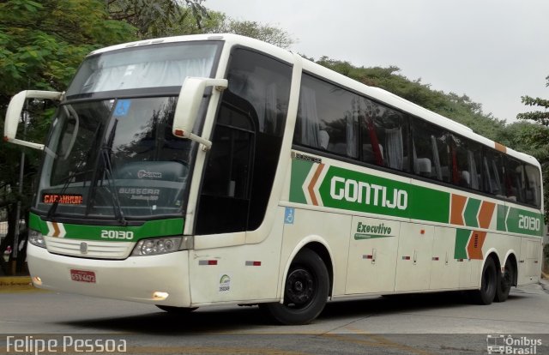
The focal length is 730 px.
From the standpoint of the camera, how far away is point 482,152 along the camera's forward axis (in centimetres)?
1504

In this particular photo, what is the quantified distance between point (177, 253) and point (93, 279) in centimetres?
102

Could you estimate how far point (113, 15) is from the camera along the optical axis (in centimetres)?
2077

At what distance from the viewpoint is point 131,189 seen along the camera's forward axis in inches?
303

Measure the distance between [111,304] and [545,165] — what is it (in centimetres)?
2542

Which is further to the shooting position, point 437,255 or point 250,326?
point 437,255

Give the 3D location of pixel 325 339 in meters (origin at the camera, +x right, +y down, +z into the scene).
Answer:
(0.56, 1.78, 8.00)

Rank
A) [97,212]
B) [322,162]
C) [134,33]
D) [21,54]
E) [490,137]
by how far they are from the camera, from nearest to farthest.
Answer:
[97,212]
[322,162]
[21,54]
[134,33]
[490,137]

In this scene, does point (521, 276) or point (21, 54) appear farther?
point (521, 276)

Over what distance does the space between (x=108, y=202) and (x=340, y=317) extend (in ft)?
14.7

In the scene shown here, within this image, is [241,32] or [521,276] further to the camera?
[241,32]

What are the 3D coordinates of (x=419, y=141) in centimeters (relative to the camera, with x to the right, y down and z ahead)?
(246, -60, 1234)

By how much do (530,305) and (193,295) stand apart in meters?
10.1

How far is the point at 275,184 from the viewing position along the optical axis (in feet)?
28.7

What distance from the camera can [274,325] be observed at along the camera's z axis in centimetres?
916

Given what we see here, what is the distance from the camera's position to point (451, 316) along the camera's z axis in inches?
467

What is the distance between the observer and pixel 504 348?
8055mm

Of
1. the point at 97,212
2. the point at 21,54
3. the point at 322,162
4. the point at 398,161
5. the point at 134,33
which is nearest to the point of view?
the point at 97,212

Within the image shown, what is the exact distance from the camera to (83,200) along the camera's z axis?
7.93 m

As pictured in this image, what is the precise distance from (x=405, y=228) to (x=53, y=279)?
5.83 metres

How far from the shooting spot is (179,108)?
705 centimetres

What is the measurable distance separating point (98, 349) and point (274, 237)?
8.83 ft

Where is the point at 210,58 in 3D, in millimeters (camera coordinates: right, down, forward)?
(-712, -1324, 8141)
